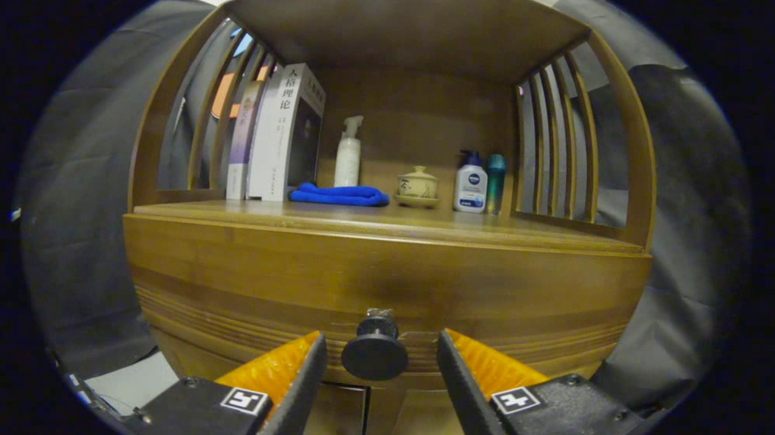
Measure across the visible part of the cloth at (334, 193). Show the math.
True size ≈ 14.3 cm
Edges: (291, 191), (388, 197)
Apparent size = √((388 − 291)² + (197 − 191)²) = 97 px
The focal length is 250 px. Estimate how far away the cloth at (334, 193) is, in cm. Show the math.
Depth = focal length × true size ÷ apparent size = 250 × 14.3 ÷ 97 = 36.9 cm
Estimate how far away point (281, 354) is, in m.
0.106
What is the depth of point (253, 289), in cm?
15.3
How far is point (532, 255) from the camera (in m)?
0.142
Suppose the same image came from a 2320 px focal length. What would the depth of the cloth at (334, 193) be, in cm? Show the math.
Depth = focal length × true size ÷ apparent size = 2320 × 14.3 ÷ 97 = 342.0 cm
